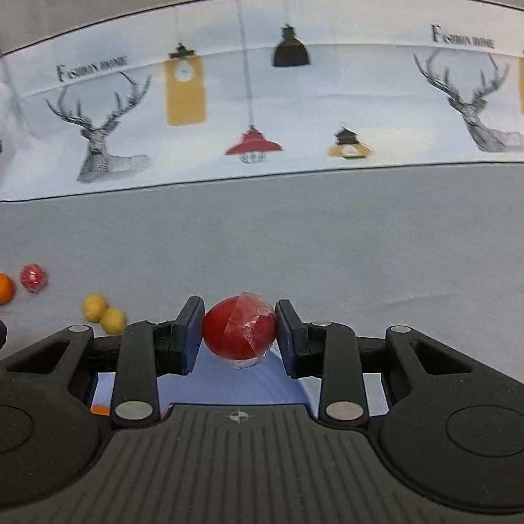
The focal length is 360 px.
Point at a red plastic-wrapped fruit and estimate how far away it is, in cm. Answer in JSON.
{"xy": [240, 329], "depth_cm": 12.5}
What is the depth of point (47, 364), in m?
0.076
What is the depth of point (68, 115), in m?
0.548
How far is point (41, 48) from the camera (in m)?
0.488
